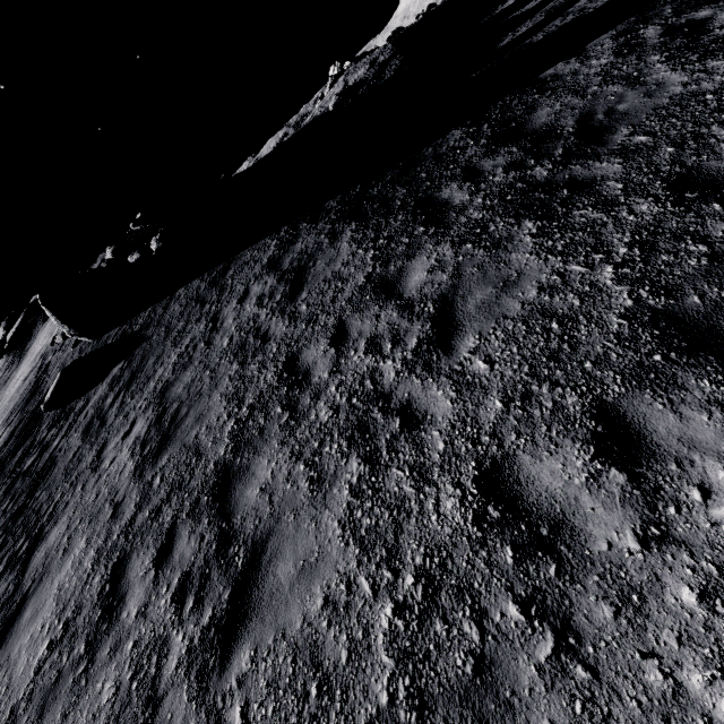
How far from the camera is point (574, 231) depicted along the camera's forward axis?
4.62 metres

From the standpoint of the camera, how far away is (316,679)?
3.10 meters

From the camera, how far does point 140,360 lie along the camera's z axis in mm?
10531

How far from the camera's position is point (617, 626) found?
231 centimetres

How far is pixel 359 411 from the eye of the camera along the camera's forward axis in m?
4.82

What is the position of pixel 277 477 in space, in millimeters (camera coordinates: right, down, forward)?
(-1146, 1577, 4922)

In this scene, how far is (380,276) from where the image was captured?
6.47 m

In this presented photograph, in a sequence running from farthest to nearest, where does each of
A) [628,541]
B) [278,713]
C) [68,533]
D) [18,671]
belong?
[68,533], [18,671], [278,713], [628,541]

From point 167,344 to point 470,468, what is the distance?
944 cm

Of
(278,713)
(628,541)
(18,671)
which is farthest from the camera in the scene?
(18,671)

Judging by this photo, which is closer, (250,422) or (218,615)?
(218,615)

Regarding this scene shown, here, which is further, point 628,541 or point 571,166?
point 571,166

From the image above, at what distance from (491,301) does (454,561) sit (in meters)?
3.06

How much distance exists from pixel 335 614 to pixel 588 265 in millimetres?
4558

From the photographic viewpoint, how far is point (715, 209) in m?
3.74

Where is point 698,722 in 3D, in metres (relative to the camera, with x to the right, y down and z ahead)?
(1.79, 1.92, 1.92)

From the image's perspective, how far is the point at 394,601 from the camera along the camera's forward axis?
3.14 m

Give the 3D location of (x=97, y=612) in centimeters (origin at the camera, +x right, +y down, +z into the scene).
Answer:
(-382, 362, 523)

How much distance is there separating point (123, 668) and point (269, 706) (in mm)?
2509

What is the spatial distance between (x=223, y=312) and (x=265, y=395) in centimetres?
406

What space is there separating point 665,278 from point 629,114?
3.67 metres

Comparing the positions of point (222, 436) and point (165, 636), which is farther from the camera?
point (222, 436)

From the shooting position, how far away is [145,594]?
4957 millimetres
